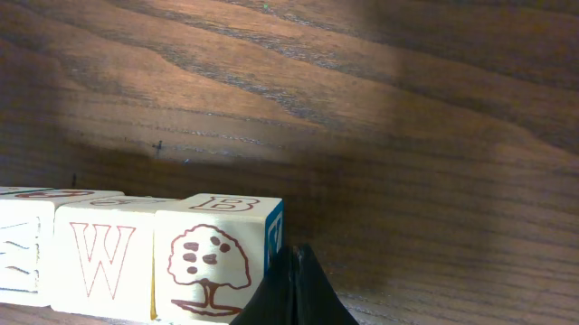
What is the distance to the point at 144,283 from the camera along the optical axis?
7.8 cm

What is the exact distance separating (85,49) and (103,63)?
1.0 centimetres

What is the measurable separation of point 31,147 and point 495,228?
0.587 ft

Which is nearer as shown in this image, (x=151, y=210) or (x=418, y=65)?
(x=151, y=210)

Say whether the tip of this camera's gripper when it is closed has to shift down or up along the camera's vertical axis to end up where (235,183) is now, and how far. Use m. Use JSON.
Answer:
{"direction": "up", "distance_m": 0.026}

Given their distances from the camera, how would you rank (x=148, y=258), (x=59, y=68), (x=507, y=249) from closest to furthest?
(x=148, y=258), (x=507, y=249), (x=59, y=68)

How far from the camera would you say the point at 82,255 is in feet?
0.262

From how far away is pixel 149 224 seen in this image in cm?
7.8

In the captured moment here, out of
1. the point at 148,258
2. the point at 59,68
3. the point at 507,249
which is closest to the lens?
the point at 148,258

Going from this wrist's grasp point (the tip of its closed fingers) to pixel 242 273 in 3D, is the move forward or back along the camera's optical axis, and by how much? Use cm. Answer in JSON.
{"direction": "back", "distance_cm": 1.9}

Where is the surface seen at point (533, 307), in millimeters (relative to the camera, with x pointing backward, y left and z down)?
(-97, -82, 49)

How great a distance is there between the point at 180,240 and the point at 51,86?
0.095 m

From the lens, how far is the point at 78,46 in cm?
11.8

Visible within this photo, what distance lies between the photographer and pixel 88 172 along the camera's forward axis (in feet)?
0.380

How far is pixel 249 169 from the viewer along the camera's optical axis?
0.357ft

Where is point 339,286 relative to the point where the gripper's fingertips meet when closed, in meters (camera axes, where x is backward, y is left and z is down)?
(-0.009, -0.019, 0.010)

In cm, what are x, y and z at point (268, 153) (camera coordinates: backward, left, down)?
(-10.8, 0.7, -0.3)

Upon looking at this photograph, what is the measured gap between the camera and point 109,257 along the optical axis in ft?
0.260

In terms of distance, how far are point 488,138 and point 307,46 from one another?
0.233 feet

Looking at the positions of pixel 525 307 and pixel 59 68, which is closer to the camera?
pixel 525 307

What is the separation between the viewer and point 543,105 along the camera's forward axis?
0.323 ft

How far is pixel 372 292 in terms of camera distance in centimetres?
10.3

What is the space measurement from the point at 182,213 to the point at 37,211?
4.2 cm

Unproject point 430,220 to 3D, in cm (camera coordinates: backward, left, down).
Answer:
(-10.1, -5.0, 2.1)

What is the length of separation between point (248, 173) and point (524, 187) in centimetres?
9.5

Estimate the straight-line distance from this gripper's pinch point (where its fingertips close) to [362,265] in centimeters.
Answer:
2.8

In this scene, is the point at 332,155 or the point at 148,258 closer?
the point at 148,258
